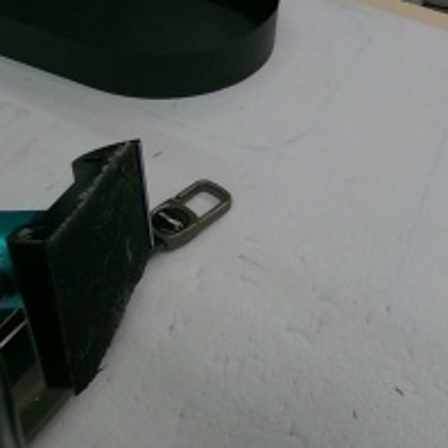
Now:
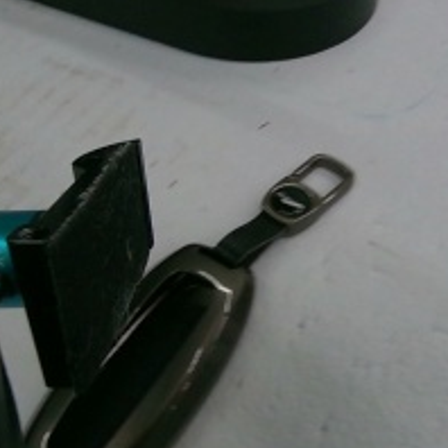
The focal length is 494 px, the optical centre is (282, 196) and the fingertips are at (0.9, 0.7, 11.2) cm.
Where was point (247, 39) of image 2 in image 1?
[152, 78]
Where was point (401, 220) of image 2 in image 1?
[270, 237]
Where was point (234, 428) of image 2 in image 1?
[99, 416]
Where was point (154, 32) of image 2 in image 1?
[63, 69]
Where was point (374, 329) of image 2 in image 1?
[236, 330]
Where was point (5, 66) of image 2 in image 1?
out of view
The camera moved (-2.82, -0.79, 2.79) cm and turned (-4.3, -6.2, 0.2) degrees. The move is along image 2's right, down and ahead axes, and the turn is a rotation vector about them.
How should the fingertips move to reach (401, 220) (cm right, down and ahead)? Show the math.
Same point in image 1: (270, 237)
Lens distortion: small
With the camera's turn undone = (270, 237) rotated by (4.3, 6.2, -0.2) degrees = (324, 200)
Parallax in x = 324 - 401 = -77 px
Pixels from centre = 324 - 282 = 42 px
Depth = (focal length * move right - pixels from centre * move ahead) / parallax = (494 * (-2.82) - 42 * 2.79) / (-77) = (-1393.08 - 117.18) / (-77) = -1510.26 / (-77) = 19.6 cm
Right of the camera = (x - centre x) * depth / focal length = (401 - 282) * 19.6 / 494 = 4.7 cm
Down from the camera = (y - centre y) * depth / focal length = (220 - 196) * 19.6 / 494 = 1.0 cm
Offset = (right, down, depth) - fingertips = (4.7, 1.0, 19.6) - (0.9, 0.7, 11.2) = (3.8, 0.3, 8.4) cm
Between the fingers? no
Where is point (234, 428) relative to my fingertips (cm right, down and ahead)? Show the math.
Same point in image 1: (99, 416)
Lens distortion: small
With the camera's turn undone = (99, 416) rotated by (4.3, 6.2, -0.2) degrees = (163, 367)
Parallax in x = 163 - 234 = -71 px
Pixels from centre = 163 - 282 = -119 px
Depth = (focal length * move right - pixels from centre * move ahead) / parallax = (494 * (-2.82) - (-119) * 2.79) / (-71) = (-1393.08 - (-332.01)) / (-71) = -1061.07 / (-71) = 14.9 cm
Right of the camera = (x - centre x) * depth / focal length = (234 - 282) * 14.9 / 494 = -1.4 cm
Down from the camera = (y - centre y) * depth / focal length = (428 - 196) * 14.9 / 494 = 7.0 cm
Offset = (right, down, depth) - fingertips = (-1.4, 7.0, 14.9) - (0.9, 0.7, 11.2) = (-2.3, 6.3, 3.7) cm
Between the fingers? no
